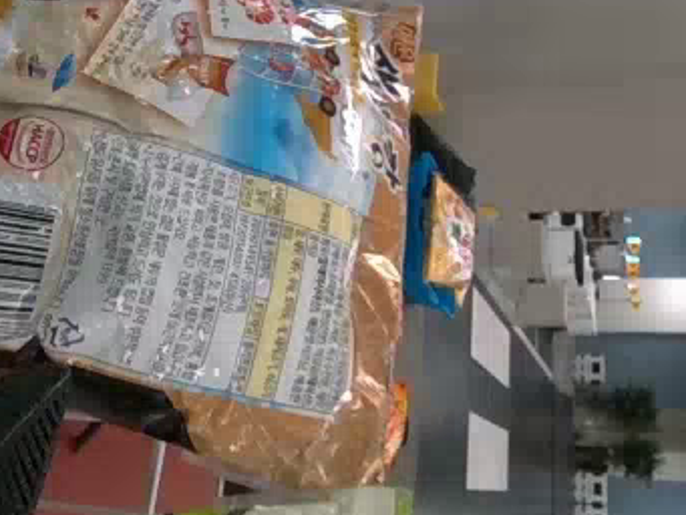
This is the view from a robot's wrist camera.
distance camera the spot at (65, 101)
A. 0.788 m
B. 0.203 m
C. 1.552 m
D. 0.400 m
B.
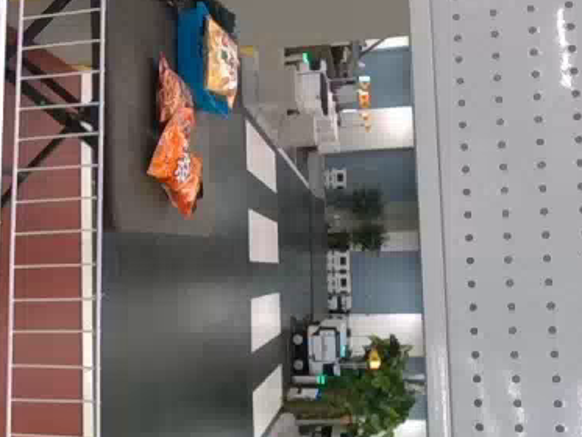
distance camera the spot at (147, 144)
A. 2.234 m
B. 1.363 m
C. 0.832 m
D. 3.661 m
B.
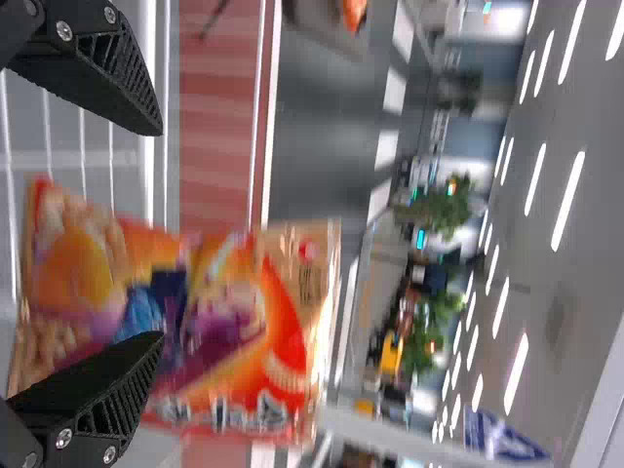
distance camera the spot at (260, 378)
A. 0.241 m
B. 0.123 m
A.
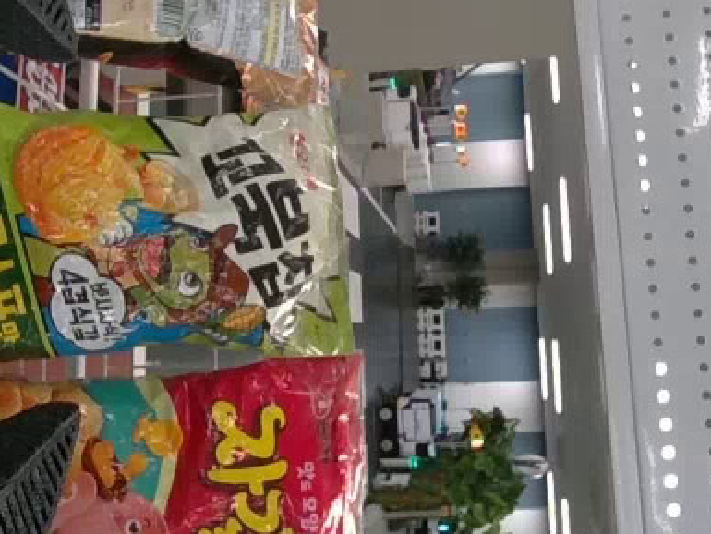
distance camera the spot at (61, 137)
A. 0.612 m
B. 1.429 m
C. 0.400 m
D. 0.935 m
C.
